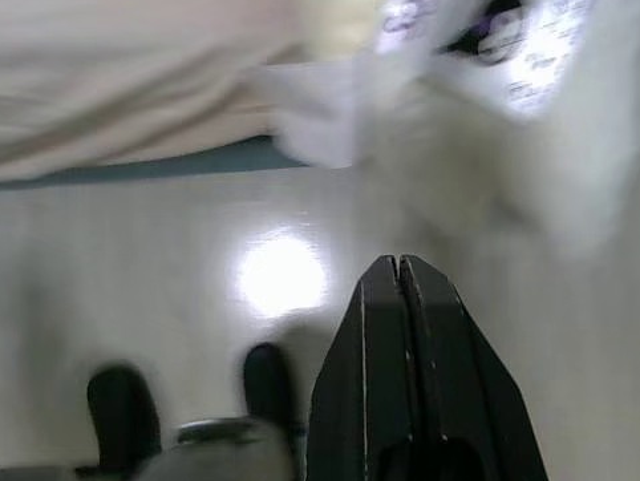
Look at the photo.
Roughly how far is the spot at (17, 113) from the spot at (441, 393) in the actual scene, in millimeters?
About 375 mm

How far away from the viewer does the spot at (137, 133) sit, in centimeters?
About 38 cm

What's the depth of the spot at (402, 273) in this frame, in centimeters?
About 10 cm

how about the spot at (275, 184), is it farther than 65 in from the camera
No

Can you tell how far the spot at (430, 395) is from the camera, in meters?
About 0.07 m

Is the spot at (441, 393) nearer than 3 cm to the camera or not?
No

